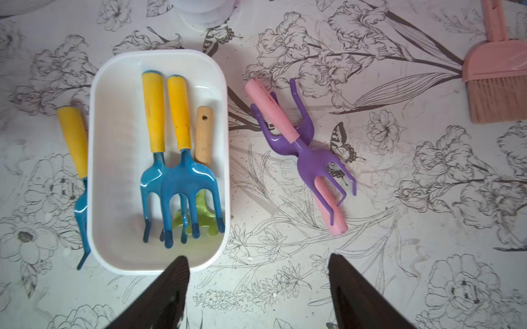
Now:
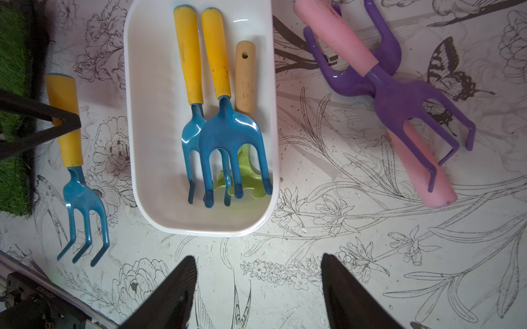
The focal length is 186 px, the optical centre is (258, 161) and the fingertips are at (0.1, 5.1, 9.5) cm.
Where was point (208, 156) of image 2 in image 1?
[169, 200]
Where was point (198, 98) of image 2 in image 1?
[160, 147]
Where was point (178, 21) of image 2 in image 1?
[146, 83]
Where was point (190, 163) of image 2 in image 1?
[147, 203]
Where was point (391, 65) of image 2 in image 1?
[308, 137]
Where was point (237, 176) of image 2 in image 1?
[194, 217]
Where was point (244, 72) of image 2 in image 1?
[203, 131]
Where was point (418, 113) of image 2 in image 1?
[323, 171]
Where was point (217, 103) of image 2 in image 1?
[178, 152]
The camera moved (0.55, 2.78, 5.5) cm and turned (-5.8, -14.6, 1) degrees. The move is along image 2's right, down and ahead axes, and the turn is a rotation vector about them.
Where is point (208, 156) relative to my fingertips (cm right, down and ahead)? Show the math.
Same point in image 1: (169, 200)
Lens distortion: small, but non-square pixels can throw off triangulation
Depth ~ 20.7 cm
Right of the camera = (x - centre x) * depth / focal length = (208 - 258) * 20.7 / 186 = -5.6 cm
Down from the camera = (y - centre y) * depth / focal length = (156 - 161) * 20.7 / 186 = -0.6 cm
Offset = (right, down, depth) - fingertips = (-5.6, -0.6, 20.7) - (0.1, 5.1, 9.5) = (-5.7, -5.7, 11.2) cm
Between the fingers? no
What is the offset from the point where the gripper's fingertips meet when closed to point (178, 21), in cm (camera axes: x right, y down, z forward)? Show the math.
Same point in image 1: (146, 83)
Lens distortion: small
Without the rotation = (146, 83) rotated by (5.8, 14.6, -1) degrees = (198, 71)
Disparity in y = 71 - 21 = 50 px
Pixels from centre = 71 - 161 = -90 px
Depth = (focal length * move down - pixels from centre * move ahead) / disparity = (186 * 2.78 - (-90) * 5.5) / 50 = (517.08 - (-495)) / 50 = 1012.08 / 50 = 20.2 cm
Right of the camera ~ -8.7 cm
Down from the camera ~ -14.2 cm
Offset = (right, down, depth) - fingertips = (-8.7, -14.2, 20.2) - (0.1, 5.1, 9.5) = (-8.8, -19.3, 10.7) cm
Between the fingers? no
